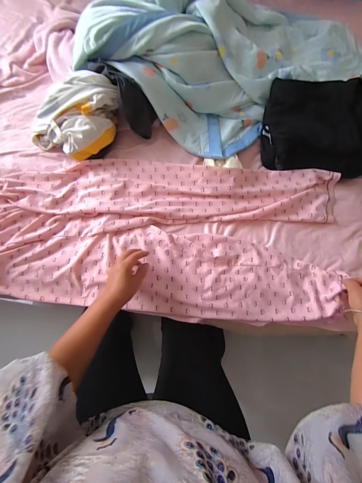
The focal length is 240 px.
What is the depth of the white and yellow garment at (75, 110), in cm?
65.4
